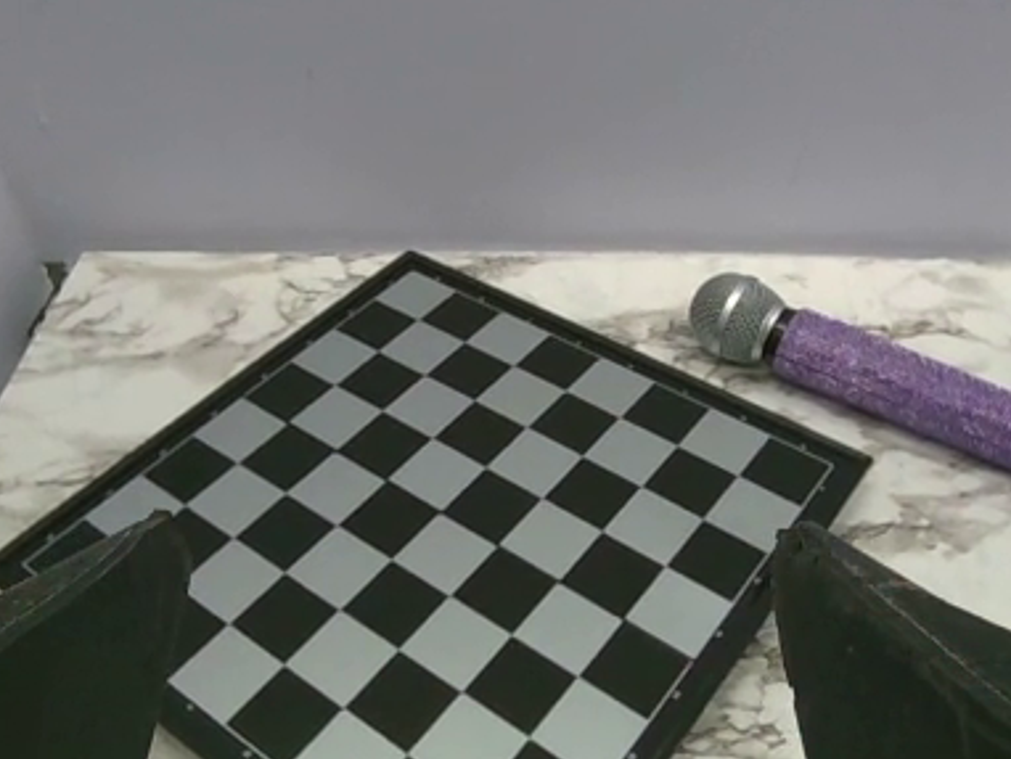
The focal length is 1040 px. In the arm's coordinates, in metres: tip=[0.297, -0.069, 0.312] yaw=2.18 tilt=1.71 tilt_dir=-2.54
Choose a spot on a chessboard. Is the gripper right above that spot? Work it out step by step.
Chessboard: pixel (480, 535)
Where the gripper would land: below the picture
Error right in the picture: about -0.014 m
Error up in the picture: about 0.235 m
Picture right, in the arm's axes = (cos(yaw), sin(yaw)) = (cos(2.18), sin(2.18)) = (-0.572, 0.820)
Picture up, in the arm's axes = (-sin(yaw), cos(yaw)) = (-0.820, -0.572)
Move = error right * picture right + error up * picture up = -0.014 * (-0.572, 0.820) + 0.235 * (-0.820, -0.572) = (-0.185, -0.146) m
Target = tip + move = (0.297, -0.069) + (-0.185, -0.146) = (0.112, -0.215) m
Distance to move = sqrt((-0.185)^2 + (-0.146)^2) = 0.236 m
Lined up (within 0.02 m)? 0.236 >= 0.02, so no
